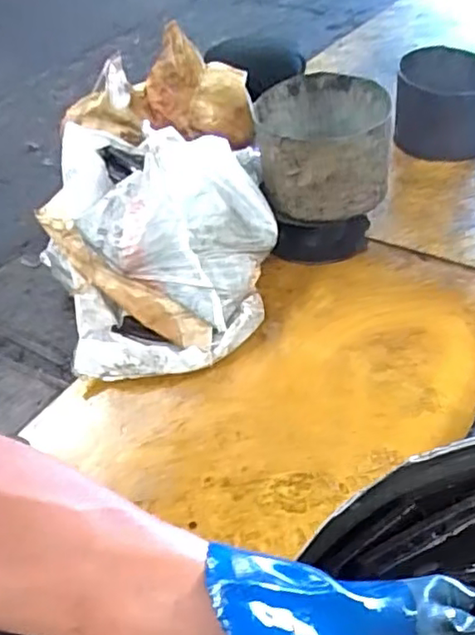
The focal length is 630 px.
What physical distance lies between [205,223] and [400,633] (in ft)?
3.281

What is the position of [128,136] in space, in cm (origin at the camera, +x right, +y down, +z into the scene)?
(-20.9, -34.8, 133.8)

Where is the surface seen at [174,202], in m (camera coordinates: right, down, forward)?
(-0.110, -0.205, 1.215)

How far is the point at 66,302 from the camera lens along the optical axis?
1.319 m

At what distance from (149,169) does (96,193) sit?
112 mm

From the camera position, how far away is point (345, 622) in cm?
31.2

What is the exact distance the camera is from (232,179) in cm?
130.5

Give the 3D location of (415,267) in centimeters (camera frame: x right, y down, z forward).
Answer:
(39.3, -10.8, 137.6)

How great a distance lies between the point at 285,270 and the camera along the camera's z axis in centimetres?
139.3

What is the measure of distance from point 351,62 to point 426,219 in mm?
813

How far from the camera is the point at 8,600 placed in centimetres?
31.8

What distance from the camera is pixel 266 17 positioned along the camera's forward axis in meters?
2.339

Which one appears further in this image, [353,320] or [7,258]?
[7,258]

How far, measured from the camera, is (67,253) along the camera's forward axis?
1239 mm

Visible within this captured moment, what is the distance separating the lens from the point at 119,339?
3.893 ft

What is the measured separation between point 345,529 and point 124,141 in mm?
973

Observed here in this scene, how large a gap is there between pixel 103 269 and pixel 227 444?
402 millimetres

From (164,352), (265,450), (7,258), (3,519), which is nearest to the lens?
(3,519)

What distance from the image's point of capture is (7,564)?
312mm

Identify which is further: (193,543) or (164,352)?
(164,352)

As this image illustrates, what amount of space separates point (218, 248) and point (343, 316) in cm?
27.9

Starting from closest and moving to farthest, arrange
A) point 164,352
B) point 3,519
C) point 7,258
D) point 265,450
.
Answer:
point 3,519, point 265,450, point 164,352, point 7,258

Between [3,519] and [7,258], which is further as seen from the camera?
[7,258]
